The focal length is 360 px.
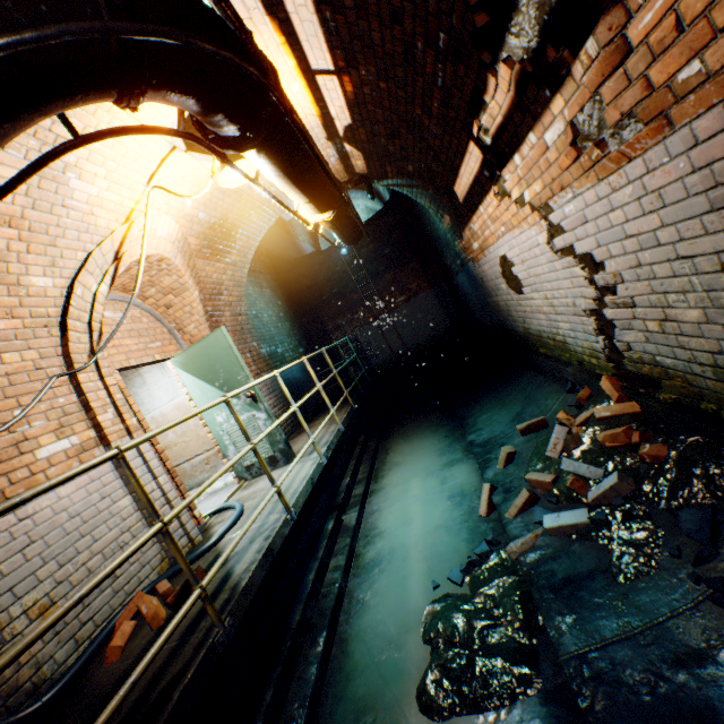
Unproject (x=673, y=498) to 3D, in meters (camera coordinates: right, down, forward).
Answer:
(1.90, 0.83, 2.21)

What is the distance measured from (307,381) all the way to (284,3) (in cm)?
752

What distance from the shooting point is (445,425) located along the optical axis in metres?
6.43

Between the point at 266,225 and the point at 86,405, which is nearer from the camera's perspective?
the point at 86,405

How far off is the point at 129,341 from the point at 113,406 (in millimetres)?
1288

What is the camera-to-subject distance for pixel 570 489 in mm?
2854

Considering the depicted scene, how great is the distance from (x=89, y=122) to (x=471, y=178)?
11.9 feet

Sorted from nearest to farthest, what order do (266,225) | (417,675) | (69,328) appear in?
1. (417,675)
2. (69,328)
3. (266,225)

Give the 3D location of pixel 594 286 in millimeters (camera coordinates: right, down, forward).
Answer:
(1786, -578, 2781)

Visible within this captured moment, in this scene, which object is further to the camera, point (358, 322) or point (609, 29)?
point (358, 322)

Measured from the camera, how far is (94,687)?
2.25 metres

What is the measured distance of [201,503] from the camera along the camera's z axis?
5473 mm

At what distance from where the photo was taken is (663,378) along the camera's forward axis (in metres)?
2.50

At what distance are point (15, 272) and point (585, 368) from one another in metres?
5.41

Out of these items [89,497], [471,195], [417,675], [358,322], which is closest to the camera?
[417,675]

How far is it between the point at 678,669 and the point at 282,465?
4341 mm

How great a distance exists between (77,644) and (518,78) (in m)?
4.90

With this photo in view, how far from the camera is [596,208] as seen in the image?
227 centimetres

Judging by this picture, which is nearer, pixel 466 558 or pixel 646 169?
pixel 646 169

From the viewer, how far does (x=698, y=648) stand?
5.38ft

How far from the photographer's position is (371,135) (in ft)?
15.1

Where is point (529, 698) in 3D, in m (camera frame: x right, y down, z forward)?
(0.90, 1.81, 1.95)

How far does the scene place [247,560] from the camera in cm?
286
